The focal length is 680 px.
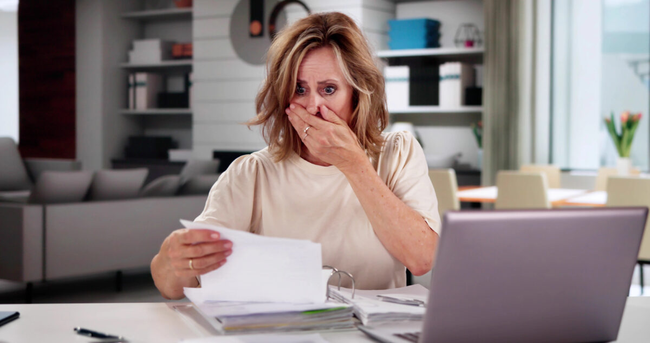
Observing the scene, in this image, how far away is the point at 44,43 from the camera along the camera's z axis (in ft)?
25.1

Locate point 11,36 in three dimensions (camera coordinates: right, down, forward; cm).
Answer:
(-388, -167, 838)

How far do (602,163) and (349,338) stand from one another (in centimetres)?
520

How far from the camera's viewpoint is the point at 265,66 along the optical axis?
1.50 meters

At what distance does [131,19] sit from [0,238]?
164 inches

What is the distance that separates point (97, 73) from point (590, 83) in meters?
4.92

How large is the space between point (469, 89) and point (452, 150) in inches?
23.9

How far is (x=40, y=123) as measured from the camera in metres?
7.76

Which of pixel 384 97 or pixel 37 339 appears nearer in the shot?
pixel 37 339

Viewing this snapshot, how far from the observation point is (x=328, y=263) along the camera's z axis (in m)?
1.44

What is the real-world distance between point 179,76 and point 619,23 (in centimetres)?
436

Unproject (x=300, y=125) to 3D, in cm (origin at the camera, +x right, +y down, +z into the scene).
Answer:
(-5, -9, 138)

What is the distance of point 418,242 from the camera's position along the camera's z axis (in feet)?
4.37

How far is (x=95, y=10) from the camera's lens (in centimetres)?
716

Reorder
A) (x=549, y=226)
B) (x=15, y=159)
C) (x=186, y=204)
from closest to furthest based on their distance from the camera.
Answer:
(x=549, y=226), (x=186, y=204), (x=15, y=159)

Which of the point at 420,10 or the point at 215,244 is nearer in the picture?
the point at 215,244

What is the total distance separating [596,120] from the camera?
18.7 feet

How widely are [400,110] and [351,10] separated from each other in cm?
92

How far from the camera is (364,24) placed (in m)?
5.49

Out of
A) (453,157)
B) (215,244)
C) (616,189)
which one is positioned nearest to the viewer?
(215,244)

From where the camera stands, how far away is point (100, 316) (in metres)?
1.15

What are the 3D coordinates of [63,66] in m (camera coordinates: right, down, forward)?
(-2.91, -1.16, 7.53)

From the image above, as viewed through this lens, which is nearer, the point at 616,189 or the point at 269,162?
the point at 269,162
